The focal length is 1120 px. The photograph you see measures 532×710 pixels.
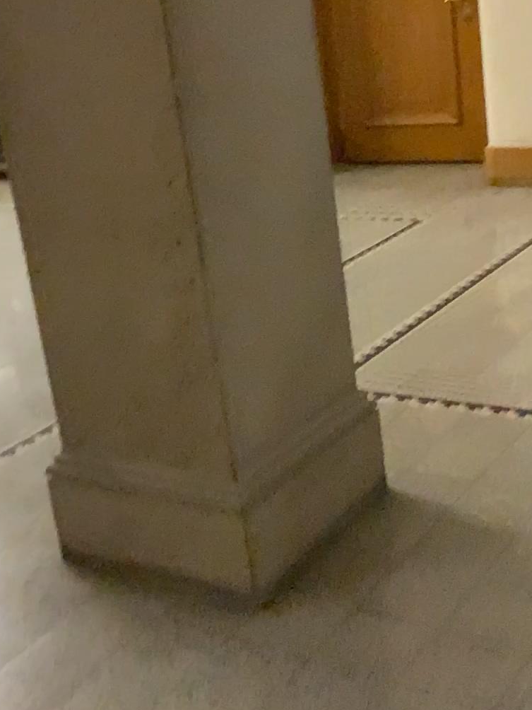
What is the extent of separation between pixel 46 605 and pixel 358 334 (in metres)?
1.80

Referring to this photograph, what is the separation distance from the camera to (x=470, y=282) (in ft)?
14.6

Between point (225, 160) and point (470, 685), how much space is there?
115 centimetres

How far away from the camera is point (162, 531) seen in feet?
8.76

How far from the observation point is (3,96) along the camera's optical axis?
8.36 feet

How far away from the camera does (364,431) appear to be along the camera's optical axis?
284 centimetres

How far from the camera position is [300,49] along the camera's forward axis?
2531 mm

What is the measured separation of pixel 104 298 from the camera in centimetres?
255

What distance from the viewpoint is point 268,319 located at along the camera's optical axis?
99.8 inches

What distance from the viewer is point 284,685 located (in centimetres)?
225

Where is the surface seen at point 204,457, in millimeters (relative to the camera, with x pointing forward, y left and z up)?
(2510, 134, -224)

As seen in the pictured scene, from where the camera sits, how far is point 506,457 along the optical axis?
3.03 m

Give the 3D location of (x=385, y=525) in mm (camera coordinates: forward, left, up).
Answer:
(2780, -291, -416)

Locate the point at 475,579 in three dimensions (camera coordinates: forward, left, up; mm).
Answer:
(2504, -460, -490)

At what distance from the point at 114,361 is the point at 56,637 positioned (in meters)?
0.62
